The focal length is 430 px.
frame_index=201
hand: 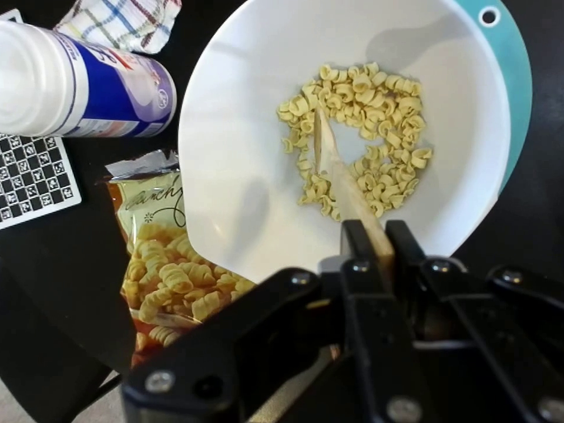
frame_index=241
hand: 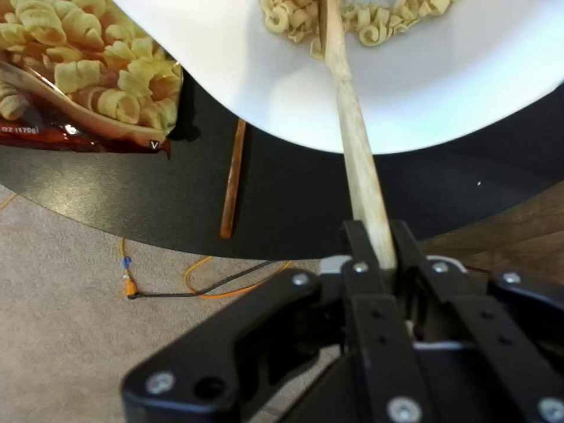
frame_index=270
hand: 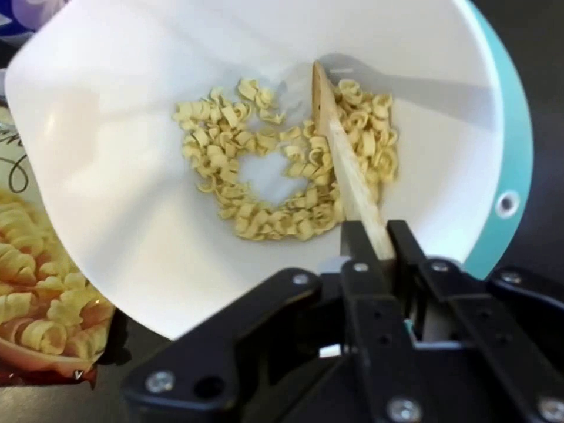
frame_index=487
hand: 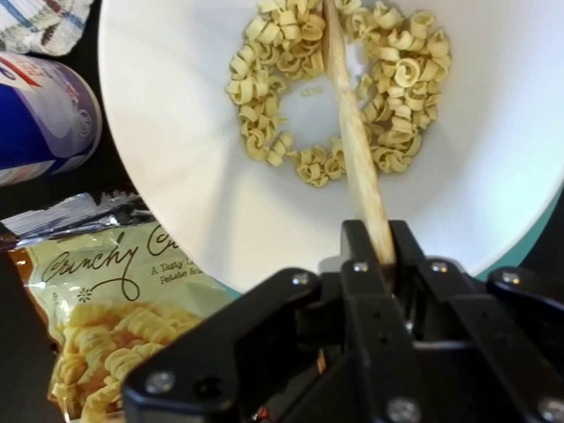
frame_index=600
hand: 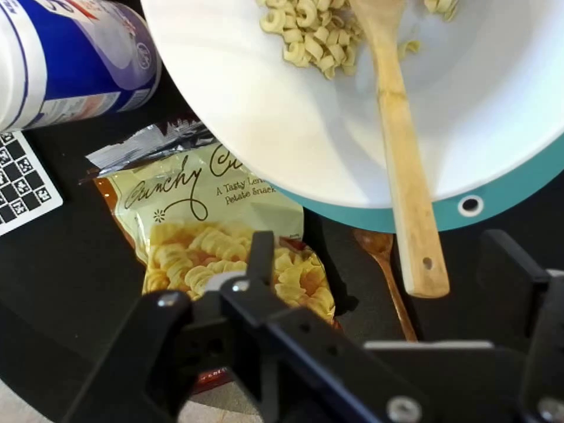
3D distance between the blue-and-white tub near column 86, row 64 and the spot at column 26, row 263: 35.9cm.
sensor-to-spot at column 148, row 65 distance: 42.3cm.
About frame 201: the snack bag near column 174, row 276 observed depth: 55.3cm.
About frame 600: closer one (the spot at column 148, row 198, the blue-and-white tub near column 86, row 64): The blue-and-white tub near column 86, row 64.
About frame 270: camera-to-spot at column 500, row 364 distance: 8.2cm.
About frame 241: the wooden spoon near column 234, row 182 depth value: 47.8cm.
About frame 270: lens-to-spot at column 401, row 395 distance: 7.5cm.
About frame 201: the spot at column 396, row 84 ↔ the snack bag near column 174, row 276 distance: 35.2cm.
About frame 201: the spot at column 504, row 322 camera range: 9.4cm.
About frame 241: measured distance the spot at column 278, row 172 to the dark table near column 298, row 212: 5.2cm.
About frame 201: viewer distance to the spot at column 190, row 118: 41.8cm.
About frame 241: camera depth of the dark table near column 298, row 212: 49.0cm.
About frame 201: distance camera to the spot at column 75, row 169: 66.9cm.
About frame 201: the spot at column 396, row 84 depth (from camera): 45.9cm.
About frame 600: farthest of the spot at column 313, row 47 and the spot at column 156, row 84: The spot at column 156, row 84.
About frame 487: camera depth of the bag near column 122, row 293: 39.1cm.
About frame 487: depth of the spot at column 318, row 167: 36.8cm.
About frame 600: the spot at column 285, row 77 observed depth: 33.8cm.
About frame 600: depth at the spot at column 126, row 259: 54.6cm.
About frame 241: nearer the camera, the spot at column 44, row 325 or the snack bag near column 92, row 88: The snack bag near column 92, row 88.
